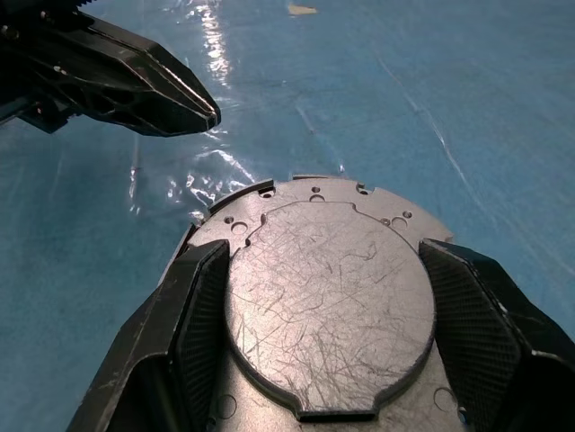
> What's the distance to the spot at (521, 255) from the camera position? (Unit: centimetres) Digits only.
15.0
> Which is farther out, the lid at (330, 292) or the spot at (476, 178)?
spot at (476, 178)
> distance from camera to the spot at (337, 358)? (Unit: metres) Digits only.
0.076
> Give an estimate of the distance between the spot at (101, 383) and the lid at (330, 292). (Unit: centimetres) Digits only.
5.2
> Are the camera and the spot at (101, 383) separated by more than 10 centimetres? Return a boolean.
false
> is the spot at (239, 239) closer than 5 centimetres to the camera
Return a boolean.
false
